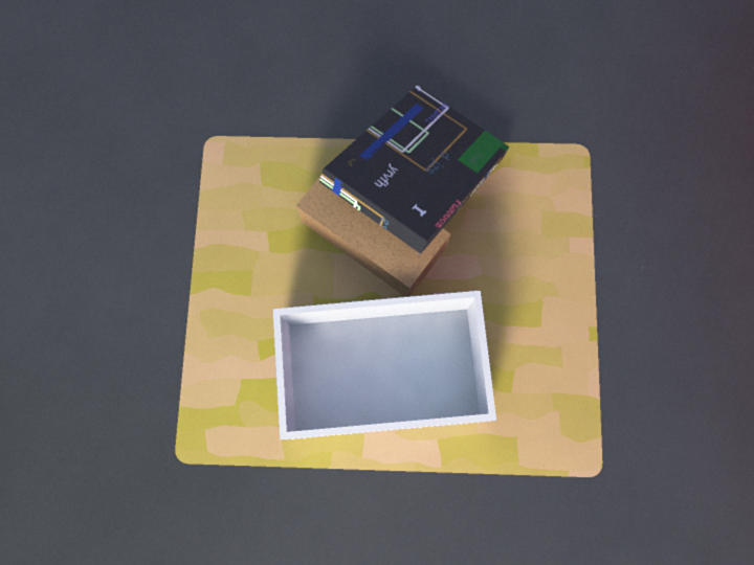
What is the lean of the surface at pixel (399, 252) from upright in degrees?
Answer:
~90°.
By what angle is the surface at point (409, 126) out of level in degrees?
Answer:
~25°.
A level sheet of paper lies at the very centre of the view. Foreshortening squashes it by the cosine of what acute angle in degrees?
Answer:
~13°.
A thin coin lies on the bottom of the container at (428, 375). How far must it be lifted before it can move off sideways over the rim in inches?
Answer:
~1.5 in.
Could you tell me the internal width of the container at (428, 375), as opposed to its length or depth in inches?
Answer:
~2.6 in.
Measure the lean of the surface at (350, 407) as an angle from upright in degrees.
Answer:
~90°.
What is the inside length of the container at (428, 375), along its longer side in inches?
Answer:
~4.5 in.
